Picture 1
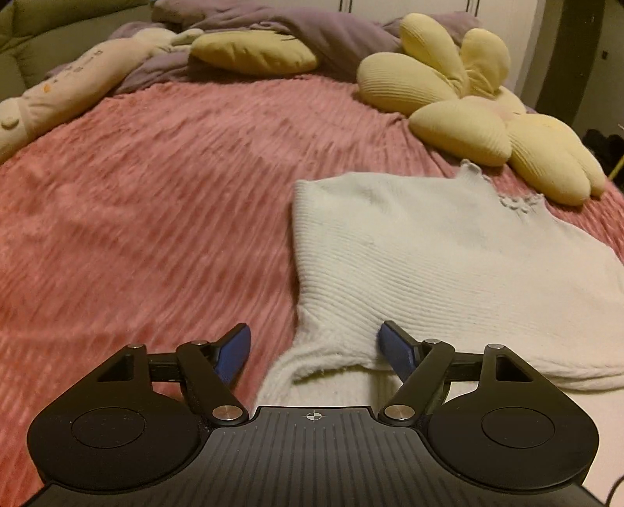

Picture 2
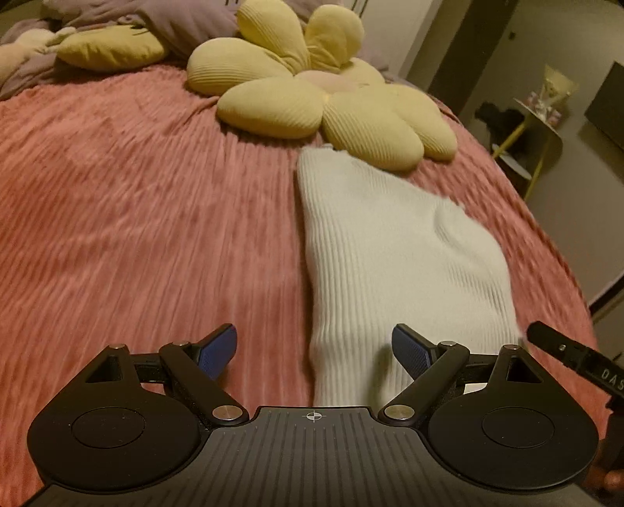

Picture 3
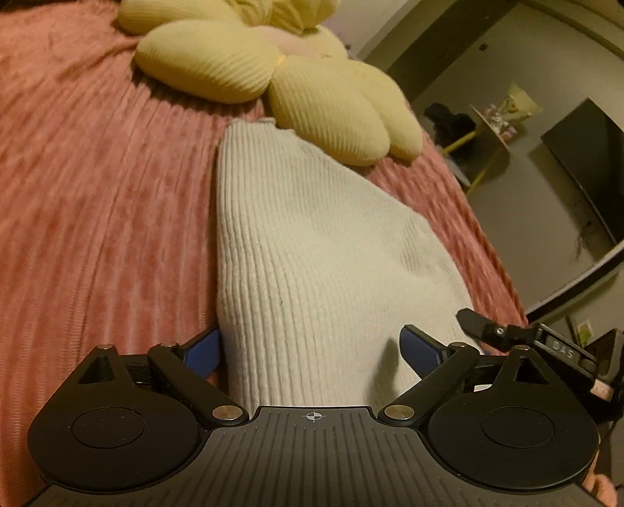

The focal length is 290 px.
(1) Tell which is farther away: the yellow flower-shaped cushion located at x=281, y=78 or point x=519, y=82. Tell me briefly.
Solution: It's point x=519, y=82.
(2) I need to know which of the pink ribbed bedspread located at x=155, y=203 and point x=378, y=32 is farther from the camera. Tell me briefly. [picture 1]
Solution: Point x=378, y=32, it's more distant.
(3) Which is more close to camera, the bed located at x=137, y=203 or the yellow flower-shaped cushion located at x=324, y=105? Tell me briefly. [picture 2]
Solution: The bed is nearer.
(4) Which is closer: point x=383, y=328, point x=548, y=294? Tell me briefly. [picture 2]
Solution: It's point x=383, y=328.
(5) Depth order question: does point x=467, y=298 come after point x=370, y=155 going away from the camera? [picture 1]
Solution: no
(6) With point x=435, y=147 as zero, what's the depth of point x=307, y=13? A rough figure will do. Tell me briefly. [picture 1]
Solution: Around 164mm, I think.
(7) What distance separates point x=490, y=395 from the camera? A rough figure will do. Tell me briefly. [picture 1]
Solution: Close to 60mm.
